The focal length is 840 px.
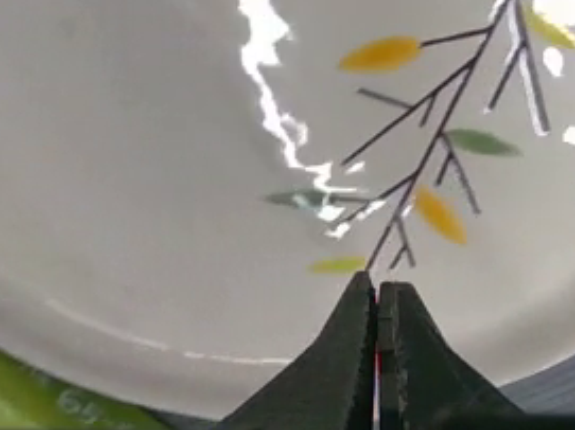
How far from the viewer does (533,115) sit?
0.531 ft

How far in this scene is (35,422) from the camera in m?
0.194

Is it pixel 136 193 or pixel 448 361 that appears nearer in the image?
pixel 448 361

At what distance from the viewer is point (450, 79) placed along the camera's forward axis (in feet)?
0.527

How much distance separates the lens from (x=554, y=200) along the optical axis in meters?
0.170

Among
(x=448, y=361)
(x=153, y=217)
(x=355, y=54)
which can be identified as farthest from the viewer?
(x=153, y=217)

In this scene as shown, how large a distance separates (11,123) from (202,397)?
7.3 centimetres

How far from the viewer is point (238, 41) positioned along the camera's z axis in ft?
0.534

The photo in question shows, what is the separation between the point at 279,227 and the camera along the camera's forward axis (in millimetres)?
181

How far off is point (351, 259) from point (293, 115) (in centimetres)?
3.5

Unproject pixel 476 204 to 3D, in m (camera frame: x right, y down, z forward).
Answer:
(0.040, -0.002, 0.173)

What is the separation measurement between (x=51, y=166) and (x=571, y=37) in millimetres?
108

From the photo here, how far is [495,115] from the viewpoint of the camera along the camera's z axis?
0.163 meters

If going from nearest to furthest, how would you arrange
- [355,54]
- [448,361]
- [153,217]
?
[448,361] → [355,54] → [153,217]

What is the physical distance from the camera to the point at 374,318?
12.1 centimetres

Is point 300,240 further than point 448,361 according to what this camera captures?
Yes

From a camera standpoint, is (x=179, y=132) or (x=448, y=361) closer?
(x=448, y=361)

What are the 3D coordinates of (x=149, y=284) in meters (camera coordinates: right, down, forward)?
(-0.030, 0.015, 0.189)

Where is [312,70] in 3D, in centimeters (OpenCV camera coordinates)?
(0.5, -2.8, 16.4)

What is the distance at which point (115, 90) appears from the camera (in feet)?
0.557

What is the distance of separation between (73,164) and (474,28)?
0.086 meters

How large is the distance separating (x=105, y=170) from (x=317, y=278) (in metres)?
0.050
